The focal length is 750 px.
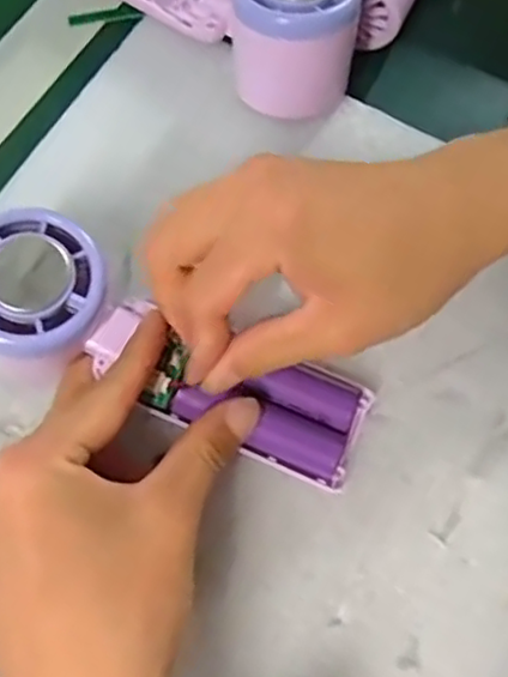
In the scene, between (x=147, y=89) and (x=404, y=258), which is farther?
(x=147, y=89)

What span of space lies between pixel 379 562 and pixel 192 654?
7.5 centimetres

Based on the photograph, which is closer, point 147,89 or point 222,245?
point 222,245

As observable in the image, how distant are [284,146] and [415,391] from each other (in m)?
0.125

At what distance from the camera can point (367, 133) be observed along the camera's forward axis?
0.345 metres

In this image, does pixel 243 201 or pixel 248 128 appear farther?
pixel 248 128

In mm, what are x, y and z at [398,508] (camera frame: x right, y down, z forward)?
(55, 64, 298)

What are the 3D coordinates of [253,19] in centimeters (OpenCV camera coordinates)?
(0.0, -13.6, 30.7)

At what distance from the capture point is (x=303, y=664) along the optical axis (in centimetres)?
28.1

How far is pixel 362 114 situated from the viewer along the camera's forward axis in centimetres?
34.7

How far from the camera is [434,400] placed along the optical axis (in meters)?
0.313

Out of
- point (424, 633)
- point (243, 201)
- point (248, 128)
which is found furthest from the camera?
point (248, 128)

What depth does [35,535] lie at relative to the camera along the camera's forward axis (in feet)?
0.729

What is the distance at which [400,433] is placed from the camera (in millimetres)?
307

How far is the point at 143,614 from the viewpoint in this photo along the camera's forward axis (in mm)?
229

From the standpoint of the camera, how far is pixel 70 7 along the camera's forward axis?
383 millimetres

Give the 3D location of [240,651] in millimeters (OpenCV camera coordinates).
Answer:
(-5, 110, 281)

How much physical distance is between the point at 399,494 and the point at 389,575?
0.097ft

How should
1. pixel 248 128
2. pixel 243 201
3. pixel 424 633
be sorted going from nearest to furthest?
pixel 243 201, pixel 424 633, pixel 248 128

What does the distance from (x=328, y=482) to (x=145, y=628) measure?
0.093 metres

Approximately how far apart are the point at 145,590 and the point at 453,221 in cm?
15.4

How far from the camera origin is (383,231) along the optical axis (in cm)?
24.3

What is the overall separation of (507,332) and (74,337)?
18.2cm
